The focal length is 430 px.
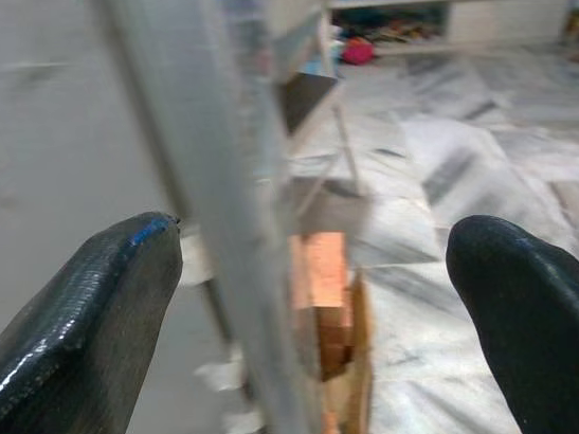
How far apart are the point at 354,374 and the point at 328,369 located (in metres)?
0.054

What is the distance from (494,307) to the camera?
84mm

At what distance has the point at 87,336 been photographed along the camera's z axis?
61mm

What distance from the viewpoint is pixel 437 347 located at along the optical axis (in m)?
0.931

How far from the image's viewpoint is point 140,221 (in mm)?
88

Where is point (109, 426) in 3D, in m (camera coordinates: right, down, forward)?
(-0.029, 0.033, 0.068)

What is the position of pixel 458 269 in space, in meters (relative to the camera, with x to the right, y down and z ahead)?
(0.039, 0.012, 0.099)

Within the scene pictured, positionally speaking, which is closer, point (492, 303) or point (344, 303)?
point (492, 303)

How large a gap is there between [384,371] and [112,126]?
853 mm

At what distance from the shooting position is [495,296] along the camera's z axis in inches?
3.31

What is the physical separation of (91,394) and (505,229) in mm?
81

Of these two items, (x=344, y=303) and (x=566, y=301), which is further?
(x=344, y=303)

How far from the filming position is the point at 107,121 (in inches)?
6.98

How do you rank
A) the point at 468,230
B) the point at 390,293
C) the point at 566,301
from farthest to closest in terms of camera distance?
the point at 390,293 → the point at 468,230 → the point at 566,301

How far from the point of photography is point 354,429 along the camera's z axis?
77.8cm

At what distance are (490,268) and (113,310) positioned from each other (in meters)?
0.071

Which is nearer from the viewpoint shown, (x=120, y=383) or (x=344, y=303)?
(x=120, y=383)

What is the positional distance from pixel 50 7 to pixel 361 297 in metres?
0.904

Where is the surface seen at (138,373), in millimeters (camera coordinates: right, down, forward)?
(-27, 28, 78)

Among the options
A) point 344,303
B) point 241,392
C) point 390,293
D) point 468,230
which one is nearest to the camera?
point 468,230

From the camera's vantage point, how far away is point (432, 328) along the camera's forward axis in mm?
968

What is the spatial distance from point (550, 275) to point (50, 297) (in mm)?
80

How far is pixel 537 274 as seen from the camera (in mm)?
74
